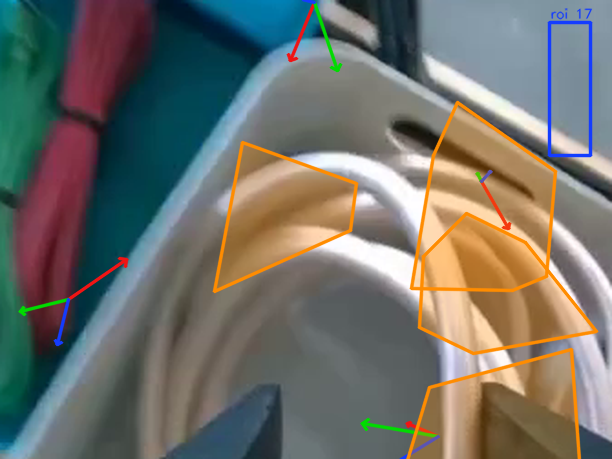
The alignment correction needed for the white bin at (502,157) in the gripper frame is 44 mm to the right and 33 mm up.
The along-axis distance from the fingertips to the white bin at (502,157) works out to 98 mm.
